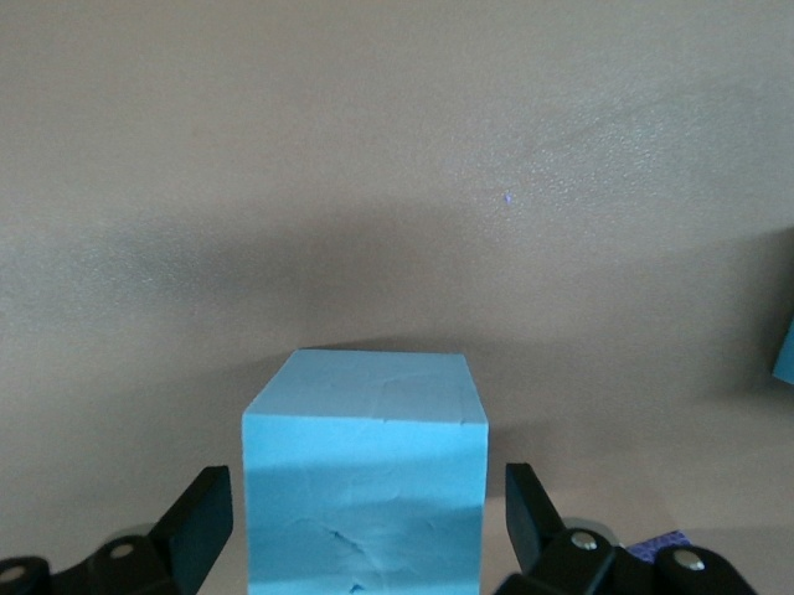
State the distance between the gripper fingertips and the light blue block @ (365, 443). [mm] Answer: about 57 mm
